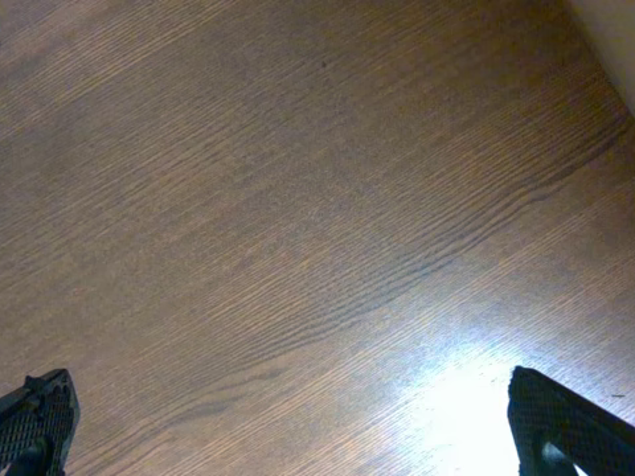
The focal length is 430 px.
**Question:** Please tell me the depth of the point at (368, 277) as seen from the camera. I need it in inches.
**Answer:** 13.8 inches

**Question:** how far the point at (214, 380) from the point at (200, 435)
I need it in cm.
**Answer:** 4.4 centimetres

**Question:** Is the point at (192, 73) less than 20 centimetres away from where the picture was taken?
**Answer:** no

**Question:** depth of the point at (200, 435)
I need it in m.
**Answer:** 0.328 metres

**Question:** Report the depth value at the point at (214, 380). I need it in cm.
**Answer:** 33.1 centimetres

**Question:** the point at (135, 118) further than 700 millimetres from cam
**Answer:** no

